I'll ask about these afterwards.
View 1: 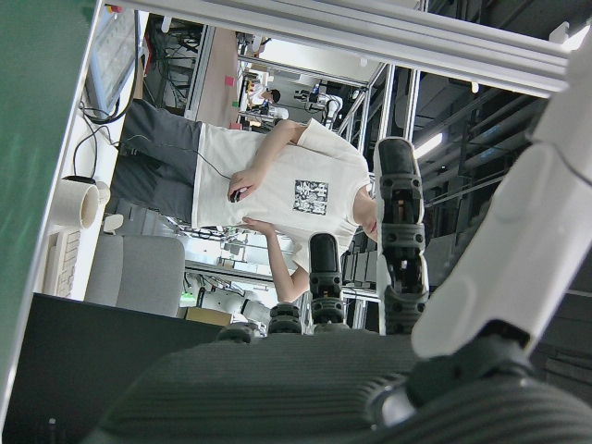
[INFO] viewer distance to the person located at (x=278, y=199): 1.525 metres
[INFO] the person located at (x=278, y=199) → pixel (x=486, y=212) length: 1.444 metres
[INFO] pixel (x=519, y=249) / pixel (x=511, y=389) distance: 0.025 metres
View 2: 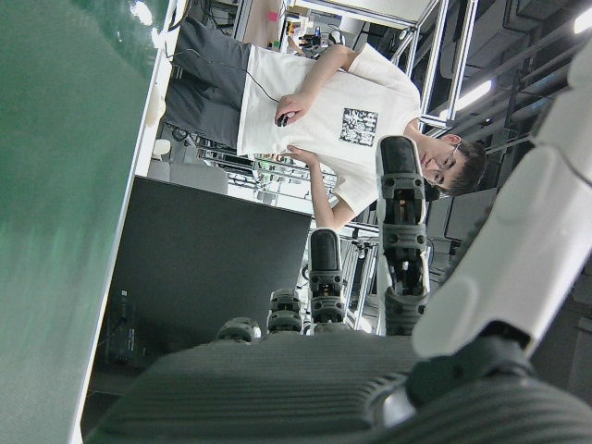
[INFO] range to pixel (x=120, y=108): 0.211 metres
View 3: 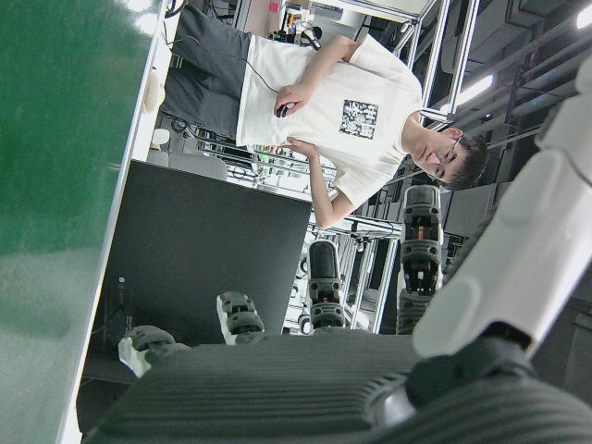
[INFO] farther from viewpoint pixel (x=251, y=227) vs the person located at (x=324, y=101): the person located at (x=324, y=101)
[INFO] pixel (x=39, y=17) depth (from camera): 0.134 metres
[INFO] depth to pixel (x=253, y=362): 0.095 metres
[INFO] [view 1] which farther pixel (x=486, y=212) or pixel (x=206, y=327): pixel (x=206, y=327)
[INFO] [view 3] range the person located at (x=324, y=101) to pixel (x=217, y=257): 1.011 metres
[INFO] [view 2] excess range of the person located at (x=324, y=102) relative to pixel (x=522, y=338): 1.404 metres
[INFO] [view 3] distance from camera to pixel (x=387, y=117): 1.506 metres
